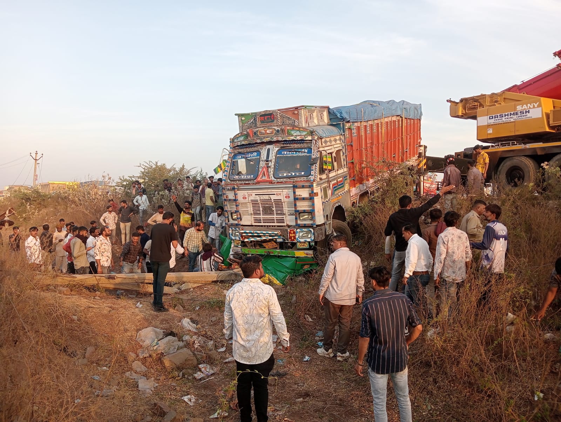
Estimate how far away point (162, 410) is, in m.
4.543
